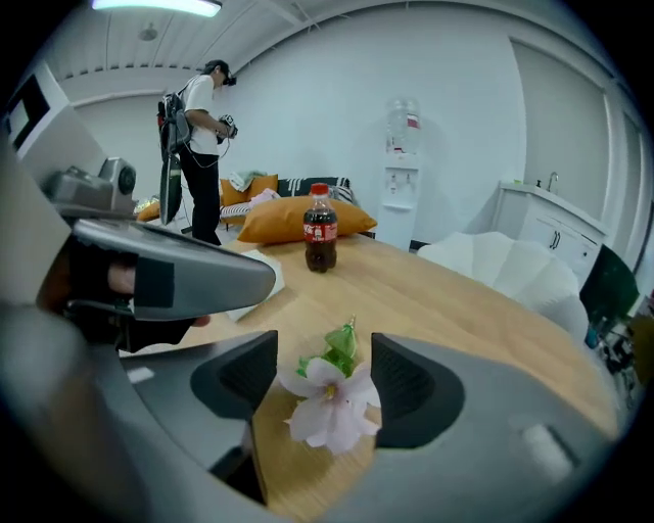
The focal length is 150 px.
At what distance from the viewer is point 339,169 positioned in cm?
147.2

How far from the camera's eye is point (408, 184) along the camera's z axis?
977 mm

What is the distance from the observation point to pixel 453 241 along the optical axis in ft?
2.44

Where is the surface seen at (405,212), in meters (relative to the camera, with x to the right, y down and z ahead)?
(0.616, -0.348, 1.065)

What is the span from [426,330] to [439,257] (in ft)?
2.39

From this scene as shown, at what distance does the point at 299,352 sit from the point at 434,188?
5.088 feet

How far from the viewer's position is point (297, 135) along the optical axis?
4.936 ft

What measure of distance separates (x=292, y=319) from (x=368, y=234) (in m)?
1.56

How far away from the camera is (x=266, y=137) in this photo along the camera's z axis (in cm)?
170.1

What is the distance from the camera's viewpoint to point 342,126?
4.088 feet

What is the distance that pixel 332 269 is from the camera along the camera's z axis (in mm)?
306

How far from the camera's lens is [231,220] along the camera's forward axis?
173.8 centimetres

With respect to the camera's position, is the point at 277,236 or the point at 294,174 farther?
the point at 294,174

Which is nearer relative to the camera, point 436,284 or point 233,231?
point 436,284

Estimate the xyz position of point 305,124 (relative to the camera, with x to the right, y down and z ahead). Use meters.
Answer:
(-0.211, -1.513, 1.401)

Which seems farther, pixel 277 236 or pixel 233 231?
pixel 233 231

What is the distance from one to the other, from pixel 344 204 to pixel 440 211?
4.139ft
